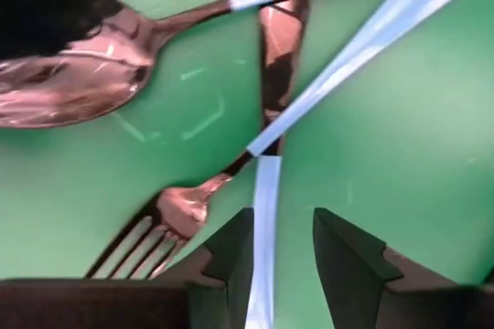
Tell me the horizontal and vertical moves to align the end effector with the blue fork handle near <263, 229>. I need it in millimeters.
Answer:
7 to the left / 19 down
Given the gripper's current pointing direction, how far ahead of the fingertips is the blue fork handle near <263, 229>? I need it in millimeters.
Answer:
19
